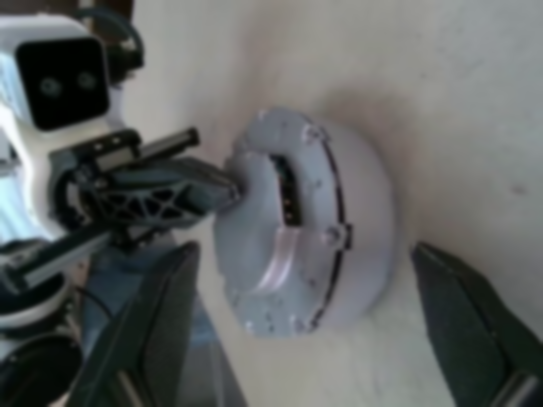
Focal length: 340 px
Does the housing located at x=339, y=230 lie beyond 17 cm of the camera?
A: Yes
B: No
B
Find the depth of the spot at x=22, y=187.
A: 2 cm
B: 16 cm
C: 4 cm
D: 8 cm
B
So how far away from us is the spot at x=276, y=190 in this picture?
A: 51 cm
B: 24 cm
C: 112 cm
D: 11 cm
D
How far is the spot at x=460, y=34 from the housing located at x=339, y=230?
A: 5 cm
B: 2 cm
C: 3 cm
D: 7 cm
D
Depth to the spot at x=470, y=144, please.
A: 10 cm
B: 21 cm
A
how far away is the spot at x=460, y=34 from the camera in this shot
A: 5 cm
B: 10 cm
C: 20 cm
B
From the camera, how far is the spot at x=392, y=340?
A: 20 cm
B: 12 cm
B
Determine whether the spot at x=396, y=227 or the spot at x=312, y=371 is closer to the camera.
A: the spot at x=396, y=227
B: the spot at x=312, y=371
A
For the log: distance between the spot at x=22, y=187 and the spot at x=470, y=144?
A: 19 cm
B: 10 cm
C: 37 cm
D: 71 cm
A
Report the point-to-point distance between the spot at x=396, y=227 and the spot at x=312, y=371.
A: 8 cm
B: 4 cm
A
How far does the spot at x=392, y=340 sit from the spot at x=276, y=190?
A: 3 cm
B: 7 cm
B
